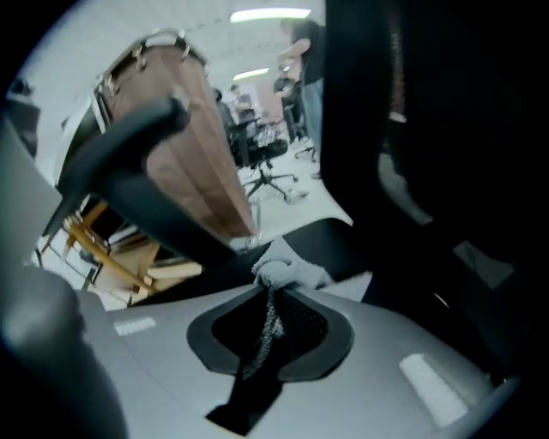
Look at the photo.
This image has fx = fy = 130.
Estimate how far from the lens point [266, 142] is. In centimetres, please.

89.8 centimetres.

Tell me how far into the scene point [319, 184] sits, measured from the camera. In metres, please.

1.339 metres.

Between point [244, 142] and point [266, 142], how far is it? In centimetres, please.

16.3 centimetres.

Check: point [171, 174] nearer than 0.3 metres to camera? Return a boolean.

False

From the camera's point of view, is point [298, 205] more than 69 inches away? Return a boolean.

False

